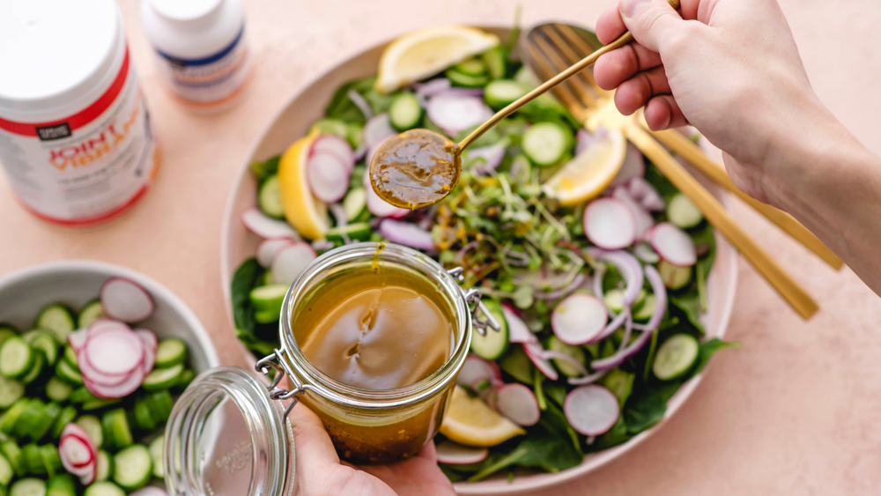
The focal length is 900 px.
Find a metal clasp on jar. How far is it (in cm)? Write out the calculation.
Location: (477, 303)
Edge pixels: (455, 268), (496, 331)
Size in pixels = √((496 − 455)² + (331 − 268)²) = 75 px
Real size ≈ 3.1 cm
Distance from the camera = focal length × real size ÷ size in pixels = 900 × 3.1 ÷ 75 = 37.2 cm
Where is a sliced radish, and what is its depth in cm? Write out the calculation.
Location: (457, 112)
Edge pixels: (426, 112), (492, 113)
Size in pixels = √((492 − 426)² + (113 − 112)²) = 66 px
Real size ≈ 3.7 cm
Distance from the camera = focal length × real size ÷ size in pixels = 900 × 3.7 ÷ 66 = 50.5 cm
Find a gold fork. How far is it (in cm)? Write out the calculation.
Location: (603, 114)
Edge pixels: (529, 32), (815, 312)
Size in pixels = √((815 − 529)² + (312 − 32)²) = 400 px
Real size ≈ 22.5 cm
Distance from the camera = focal length × real size ÷ size in pixels = 900 × 22.5 ÷ 400 = 50.6 cm
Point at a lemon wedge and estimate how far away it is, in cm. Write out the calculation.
Location: (429, 54)
Edge pixels: (376, 76), (493, 34)
Size in pixels = √((493 − 376)² + (76 − 34)²) = 124 px
Real size ≈ 7.1 cm
Distance from the camera = focal length × real size ÷ size in pixels = 900 × 7.1 ÷ 124 = 51.5 cm
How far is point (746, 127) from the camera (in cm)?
35.3
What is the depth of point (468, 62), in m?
0.524
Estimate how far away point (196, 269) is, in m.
0.504
